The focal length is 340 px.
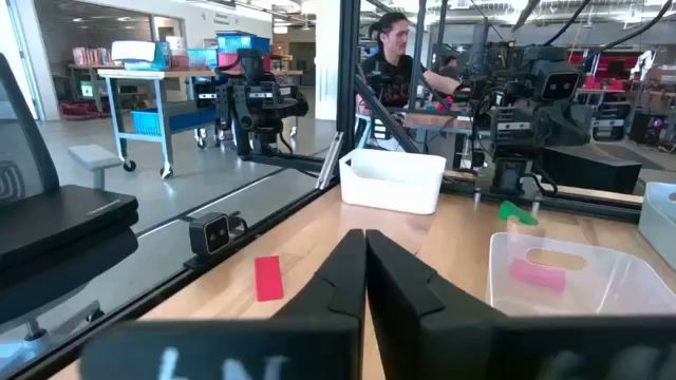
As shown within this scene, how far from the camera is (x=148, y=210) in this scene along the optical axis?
262.7 centimetres

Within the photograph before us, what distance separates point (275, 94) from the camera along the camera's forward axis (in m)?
0.925

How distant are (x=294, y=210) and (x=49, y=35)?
17.760 feet

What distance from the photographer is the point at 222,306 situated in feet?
1.246

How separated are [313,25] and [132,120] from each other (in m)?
2.723

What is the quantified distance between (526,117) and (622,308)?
1.023 feet

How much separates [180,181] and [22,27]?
3.011m

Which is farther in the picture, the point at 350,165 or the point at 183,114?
the point at 183,114

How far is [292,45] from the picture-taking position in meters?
4.823

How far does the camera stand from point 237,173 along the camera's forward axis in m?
3.588

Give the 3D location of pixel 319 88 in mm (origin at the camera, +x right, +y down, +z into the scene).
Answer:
(-231, -1301, 4492)

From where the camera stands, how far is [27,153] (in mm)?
1067

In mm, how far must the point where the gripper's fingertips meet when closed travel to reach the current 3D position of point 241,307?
315

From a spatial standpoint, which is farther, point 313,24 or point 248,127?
point 313,24

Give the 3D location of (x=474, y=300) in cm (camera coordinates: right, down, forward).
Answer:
(2.6, 2.1, 6.3)

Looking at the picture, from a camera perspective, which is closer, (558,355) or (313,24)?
(558,355)

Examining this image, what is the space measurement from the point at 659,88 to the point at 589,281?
5218mm

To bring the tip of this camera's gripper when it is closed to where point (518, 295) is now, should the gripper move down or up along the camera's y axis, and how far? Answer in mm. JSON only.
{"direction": "down", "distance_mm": 107}

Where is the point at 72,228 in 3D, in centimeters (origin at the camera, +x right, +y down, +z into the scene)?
(-74.8, 11.6, 95.9)

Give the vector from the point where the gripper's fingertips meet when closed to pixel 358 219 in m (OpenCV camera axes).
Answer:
(0.027, 0.037, 0.502)

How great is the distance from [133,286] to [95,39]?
4.216 metres

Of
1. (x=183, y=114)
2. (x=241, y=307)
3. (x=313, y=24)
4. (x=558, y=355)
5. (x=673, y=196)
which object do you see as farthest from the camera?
(x=313, y=24)

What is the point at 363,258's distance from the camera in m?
0.082

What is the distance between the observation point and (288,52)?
190.39 inches

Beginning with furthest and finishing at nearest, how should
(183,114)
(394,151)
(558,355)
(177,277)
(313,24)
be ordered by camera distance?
(313,24), (183,114), (394,151), (177,277), (558,355)

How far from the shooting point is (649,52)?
4022 mm

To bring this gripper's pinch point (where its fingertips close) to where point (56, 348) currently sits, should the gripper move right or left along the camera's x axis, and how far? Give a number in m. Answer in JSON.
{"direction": "left", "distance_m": 0.263}
